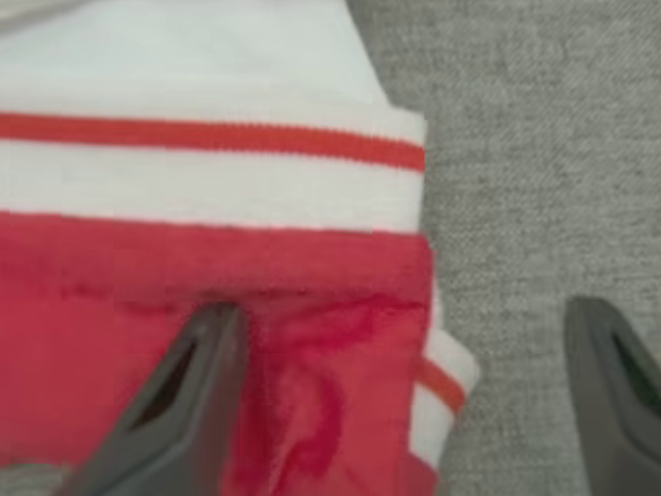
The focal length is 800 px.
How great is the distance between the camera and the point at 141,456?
0.078m

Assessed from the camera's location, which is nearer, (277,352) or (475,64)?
(277,352)

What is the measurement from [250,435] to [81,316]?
0.026 meters

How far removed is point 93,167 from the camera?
0.104m

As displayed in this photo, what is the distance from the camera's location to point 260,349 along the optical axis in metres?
0.104

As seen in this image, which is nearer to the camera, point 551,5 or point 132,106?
point 132,106

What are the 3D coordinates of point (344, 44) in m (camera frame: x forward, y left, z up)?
(0.111, -0.002, 0.028)

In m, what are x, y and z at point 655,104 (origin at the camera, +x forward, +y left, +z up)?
(0.127, -0.052, 0.023)

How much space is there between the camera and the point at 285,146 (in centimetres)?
10.2

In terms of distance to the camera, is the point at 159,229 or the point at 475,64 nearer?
the point at 159,229

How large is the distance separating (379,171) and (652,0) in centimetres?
6.5

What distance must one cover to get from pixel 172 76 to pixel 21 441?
2.00 inches

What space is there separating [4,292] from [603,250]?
0.085m

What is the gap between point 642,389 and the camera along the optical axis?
87mm

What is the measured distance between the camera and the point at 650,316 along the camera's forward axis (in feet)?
0.385

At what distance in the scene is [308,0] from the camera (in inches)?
4.44

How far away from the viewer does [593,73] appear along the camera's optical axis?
0.128 meters

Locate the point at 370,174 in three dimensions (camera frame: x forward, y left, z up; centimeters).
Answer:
(10.2, -0.5, 0.9)

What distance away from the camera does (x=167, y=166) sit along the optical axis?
103 millimetres

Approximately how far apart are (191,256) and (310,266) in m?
0.015

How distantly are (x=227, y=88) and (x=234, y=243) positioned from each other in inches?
0.81
